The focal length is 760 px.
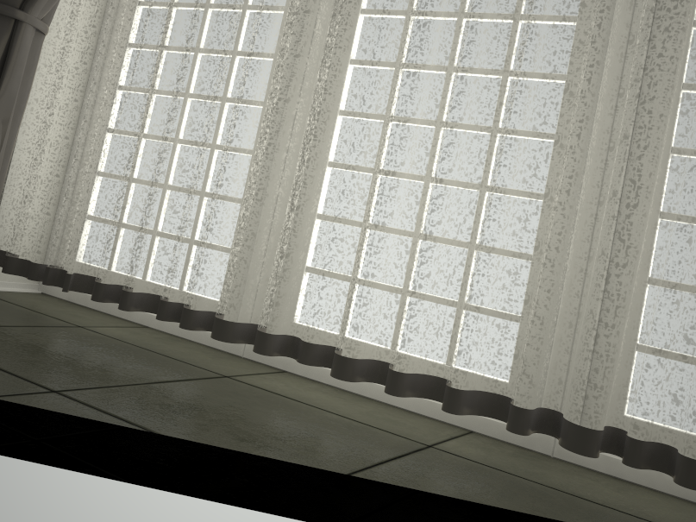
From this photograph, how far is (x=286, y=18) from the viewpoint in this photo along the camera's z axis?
210 centimetres

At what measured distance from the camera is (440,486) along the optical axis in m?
1.54

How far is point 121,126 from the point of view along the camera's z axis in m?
2.41

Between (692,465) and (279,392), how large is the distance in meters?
1.02

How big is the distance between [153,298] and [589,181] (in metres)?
1.32

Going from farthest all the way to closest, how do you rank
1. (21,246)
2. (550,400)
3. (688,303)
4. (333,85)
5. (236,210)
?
1. (21,246)
2. (236,210)
3. (333,85)
4. (550,400)
5. (688,303)

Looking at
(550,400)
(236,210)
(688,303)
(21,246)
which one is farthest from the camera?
(21,246)

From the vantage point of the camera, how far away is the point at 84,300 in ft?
9.29

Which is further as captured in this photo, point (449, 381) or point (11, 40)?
point (11, 40)

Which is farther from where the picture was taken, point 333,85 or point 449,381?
point 333,85

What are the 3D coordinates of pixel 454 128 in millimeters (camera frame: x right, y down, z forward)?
(256, -317, 1812)

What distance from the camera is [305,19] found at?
6.76 feet

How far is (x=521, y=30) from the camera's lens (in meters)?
1.84

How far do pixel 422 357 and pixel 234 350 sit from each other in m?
0.83

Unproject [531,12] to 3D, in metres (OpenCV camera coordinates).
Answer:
(0.43, -0.58, 1.74)

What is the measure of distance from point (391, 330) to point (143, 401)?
619 mm

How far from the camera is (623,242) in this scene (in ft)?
5.26

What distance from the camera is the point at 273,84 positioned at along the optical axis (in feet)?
6.85

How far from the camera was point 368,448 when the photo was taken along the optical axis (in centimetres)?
171

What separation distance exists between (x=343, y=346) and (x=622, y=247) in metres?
0.70

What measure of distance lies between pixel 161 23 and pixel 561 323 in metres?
1.57

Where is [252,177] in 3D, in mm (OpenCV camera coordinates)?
(-264, -231, 2092)

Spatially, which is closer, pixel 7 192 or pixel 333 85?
pixel 333 85
